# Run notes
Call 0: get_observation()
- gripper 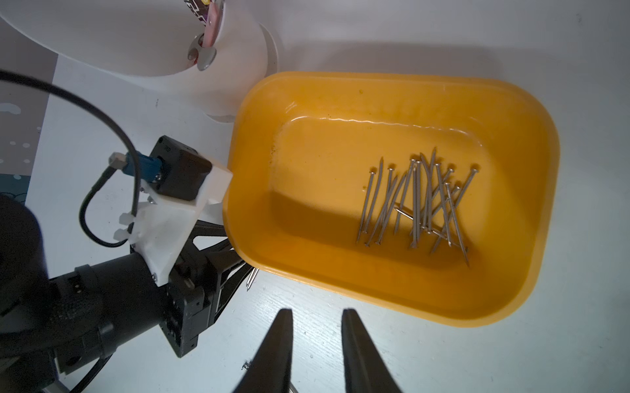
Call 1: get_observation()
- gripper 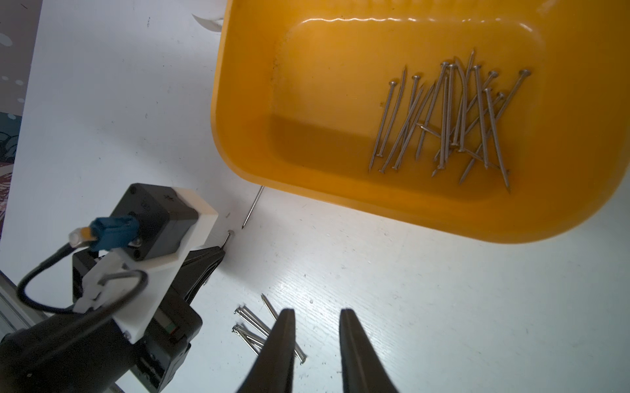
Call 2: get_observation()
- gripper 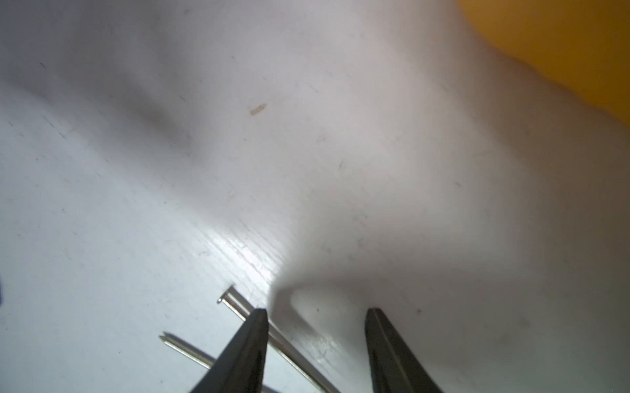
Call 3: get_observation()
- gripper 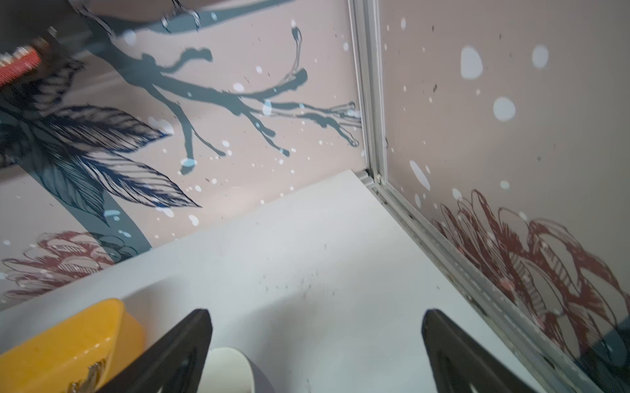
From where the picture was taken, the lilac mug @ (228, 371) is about 202 mm away.
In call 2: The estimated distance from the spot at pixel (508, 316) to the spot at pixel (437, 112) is 77 mm.
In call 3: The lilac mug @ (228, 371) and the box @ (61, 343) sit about 335 mm from each other.
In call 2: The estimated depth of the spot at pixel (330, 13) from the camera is 80 mm.
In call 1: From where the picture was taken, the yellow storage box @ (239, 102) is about 188 mm away.
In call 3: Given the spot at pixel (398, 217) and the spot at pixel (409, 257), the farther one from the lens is the spot at pixel (398, 217).
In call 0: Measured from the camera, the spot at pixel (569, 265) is 192 mm away.
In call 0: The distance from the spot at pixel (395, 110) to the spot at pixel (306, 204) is 127 mm.
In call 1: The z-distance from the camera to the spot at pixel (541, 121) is 158 mm.
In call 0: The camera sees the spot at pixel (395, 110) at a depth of 209 mm.
